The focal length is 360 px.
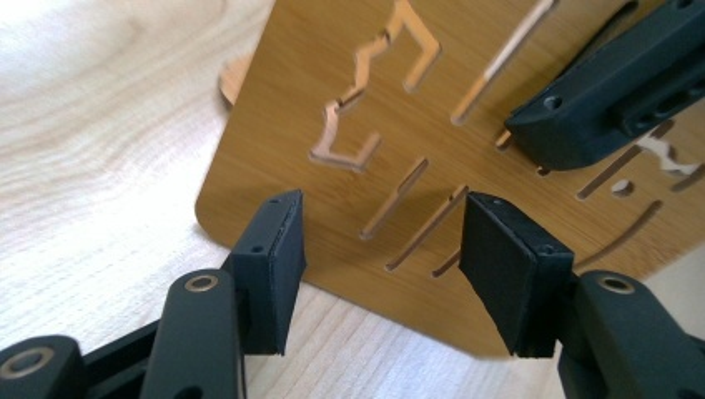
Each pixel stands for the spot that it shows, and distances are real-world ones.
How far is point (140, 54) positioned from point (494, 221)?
14.5cm

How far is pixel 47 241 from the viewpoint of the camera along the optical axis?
0.108 m

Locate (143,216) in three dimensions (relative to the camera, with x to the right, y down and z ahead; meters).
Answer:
(-0.070, 0.006, 0.121)

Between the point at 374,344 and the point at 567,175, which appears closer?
the point at 567,175

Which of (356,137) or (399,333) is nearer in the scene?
(356,137)

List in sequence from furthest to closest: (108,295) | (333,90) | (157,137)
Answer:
(157,137) > (108,295) > (333,90)

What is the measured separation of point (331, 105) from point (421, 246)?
57mm

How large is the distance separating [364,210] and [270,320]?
5.5 cm

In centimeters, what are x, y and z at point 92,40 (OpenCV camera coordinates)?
(-9.9, -6.0, 13.6)

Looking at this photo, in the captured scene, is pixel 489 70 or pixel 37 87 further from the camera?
pixel 37 87

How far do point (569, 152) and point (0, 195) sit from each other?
0.157 m

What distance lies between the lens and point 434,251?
0.122 metres

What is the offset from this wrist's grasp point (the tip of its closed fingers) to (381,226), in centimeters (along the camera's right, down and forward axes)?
(0.0, 0.1, 0.4)

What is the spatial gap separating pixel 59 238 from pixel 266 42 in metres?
0.090

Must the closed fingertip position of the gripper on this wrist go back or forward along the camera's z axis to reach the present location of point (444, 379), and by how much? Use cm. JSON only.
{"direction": "forward", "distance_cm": 3.1}

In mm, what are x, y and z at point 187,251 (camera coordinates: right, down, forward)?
(-56, 18, 122)

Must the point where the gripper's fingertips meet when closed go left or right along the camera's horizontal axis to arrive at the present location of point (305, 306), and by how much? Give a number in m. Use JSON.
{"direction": "left", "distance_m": 0.027}

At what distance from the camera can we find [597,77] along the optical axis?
67 millimetres

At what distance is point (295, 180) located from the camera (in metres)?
0.110

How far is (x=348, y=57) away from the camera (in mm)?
83

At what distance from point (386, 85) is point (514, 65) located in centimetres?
3.2

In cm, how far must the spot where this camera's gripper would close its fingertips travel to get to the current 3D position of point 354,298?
3.9

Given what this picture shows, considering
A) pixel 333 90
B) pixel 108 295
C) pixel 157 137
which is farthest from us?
pixel 157 137

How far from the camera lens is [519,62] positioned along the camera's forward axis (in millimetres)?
88

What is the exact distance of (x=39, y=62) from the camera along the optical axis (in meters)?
0.125

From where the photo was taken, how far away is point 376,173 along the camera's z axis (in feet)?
0.348

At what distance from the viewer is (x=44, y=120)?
0.119 metres
